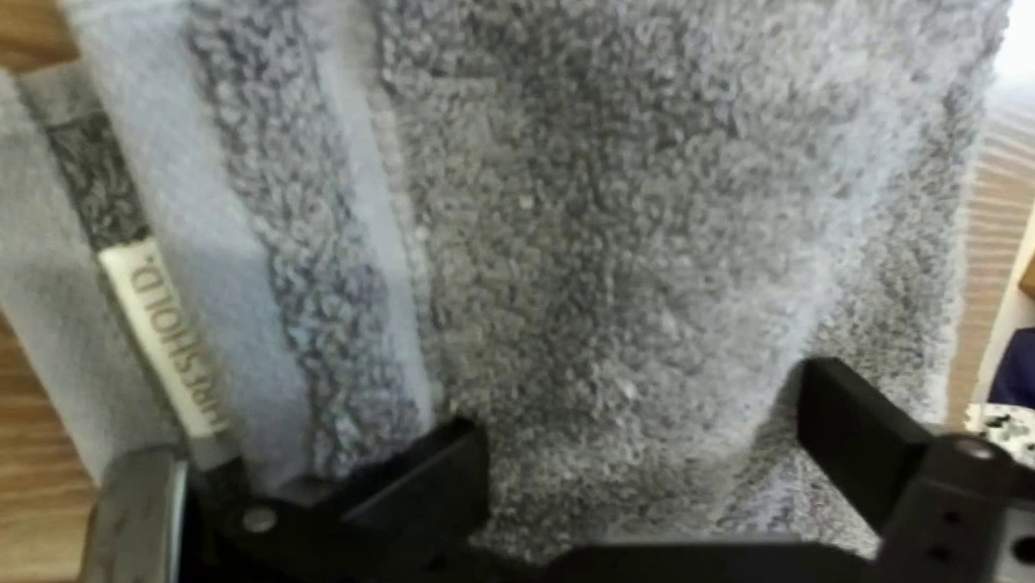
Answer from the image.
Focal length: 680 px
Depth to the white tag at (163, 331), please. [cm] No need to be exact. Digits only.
11
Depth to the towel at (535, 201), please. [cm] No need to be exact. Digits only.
12
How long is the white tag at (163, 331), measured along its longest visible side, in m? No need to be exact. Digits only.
0.03
